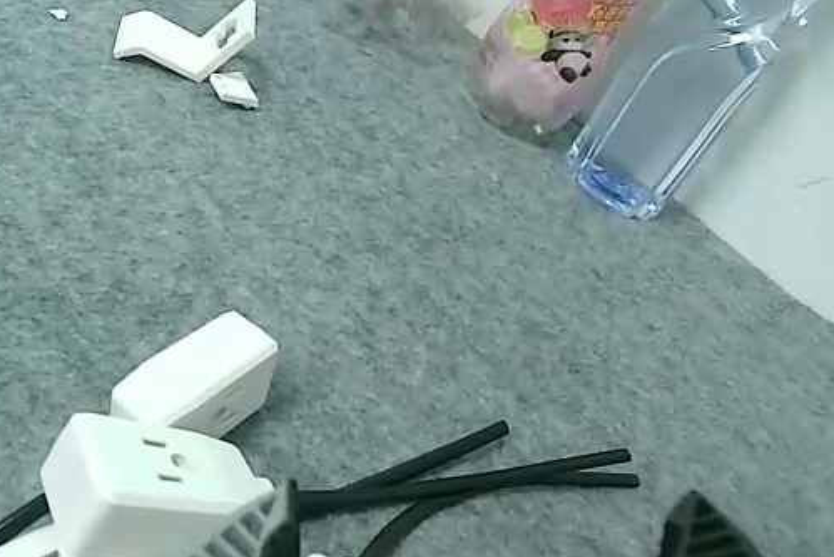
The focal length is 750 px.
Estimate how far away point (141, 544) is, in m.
0.152
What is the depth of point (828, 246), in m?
0.332
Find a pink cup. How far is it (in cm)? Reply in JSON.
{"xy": [562, 20], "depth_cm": 31.3}
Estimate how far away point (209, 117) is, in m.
0.271
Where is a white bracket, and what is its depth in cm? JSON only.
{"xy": [189, 37], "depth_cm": 28.4}
